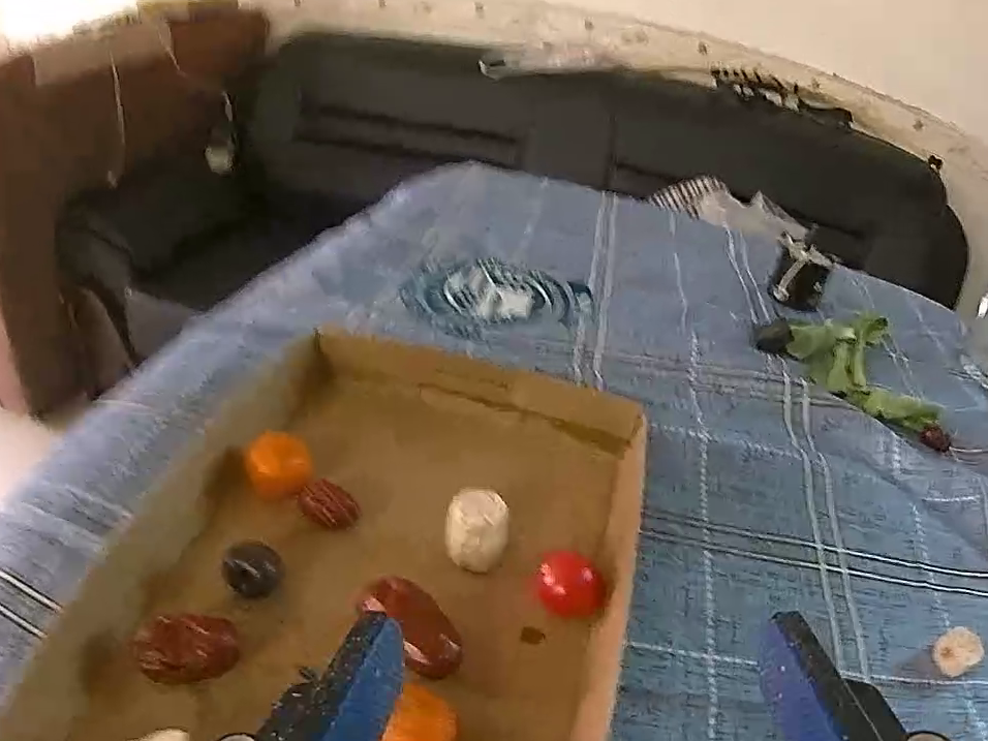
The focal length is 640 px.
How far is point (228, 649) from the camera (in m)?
0.209
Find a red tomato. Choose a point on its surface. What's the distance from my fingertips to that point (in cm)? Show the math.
Where the fingertips would meet: pixel (581, 618), depth: about 13.1 cm
Red tomato: pixel (570, 585), depth: about 26.7 cm
Forward = object depth - fingertip depth = 26.7 - 13.1 = 13.6 cm
Right of the fingertips: about -0.5 cm
Down from the fingertips: about 2.2 cm
Straight-line distance = sqrt(forward^2 + right^2 + down^2) = sqrt(13.6^2 + (-0.5)^2 + 2.2^2) = 13.8 cm
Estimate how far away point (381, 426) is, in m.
0.348
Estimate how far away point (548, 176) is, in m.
1.322
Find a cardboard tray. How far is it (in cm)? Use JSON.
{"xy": [409, 426], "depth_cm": 35.1}
